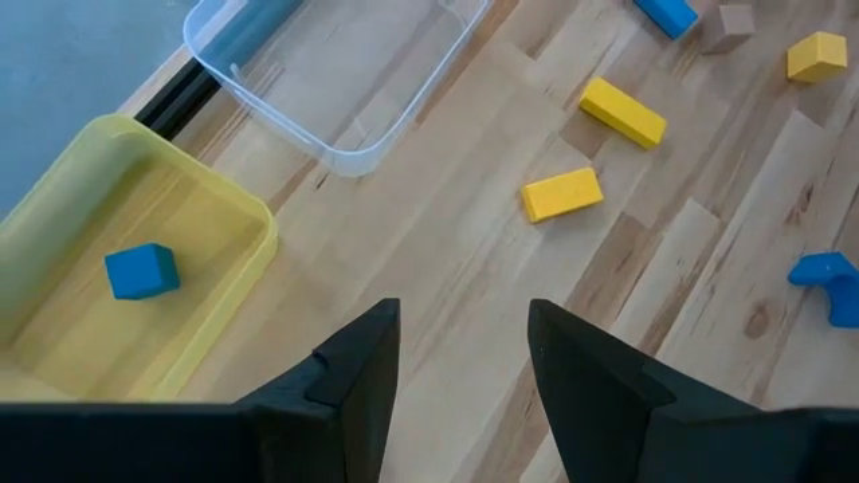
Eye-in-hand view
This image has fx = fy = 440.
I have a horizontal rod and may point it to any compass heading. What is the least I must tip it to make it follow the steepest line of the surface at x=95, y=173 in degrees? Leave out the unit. 89
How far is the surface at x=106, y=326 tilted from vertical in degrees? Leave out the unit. 90
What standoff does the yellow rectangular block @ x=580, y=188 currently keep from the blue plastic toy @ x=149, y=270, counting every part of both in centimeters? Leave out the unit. 25.4
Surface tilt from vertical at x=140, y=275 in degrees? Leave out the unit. 89
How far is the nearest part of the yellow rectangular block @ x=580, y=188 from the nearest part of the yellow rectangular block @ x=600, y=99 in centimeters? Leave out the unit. 4.6
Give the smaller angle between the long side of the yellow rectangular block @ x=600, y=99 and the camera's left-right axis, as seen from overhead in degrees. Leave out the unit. 31
